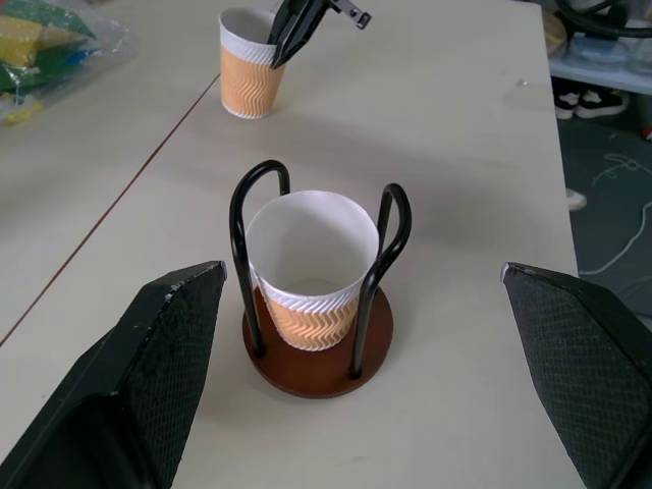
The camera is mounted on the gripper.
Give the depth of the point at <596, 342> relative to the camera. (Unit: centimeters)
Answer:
I'd estimate 6.7cm.
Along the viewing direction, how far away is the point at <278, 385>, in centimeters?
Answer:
The depth is 24.0cm.
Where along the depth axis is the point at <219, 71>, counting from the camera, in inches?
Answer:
Roughly 17.9in.
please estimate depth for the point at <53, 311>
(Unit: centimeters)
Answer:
Roughly 27.1cm.
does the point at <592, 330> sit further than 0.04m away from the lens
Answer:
Yes
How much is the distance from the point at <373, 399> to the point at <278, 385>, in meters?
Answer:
Around 0.059m.
